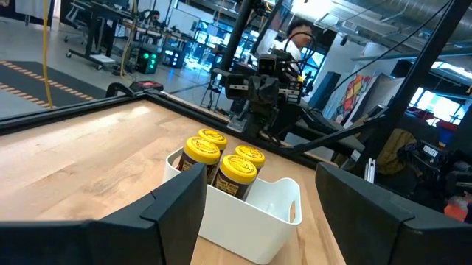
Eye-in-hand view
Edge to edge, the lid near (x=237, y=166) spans 1.9 in.
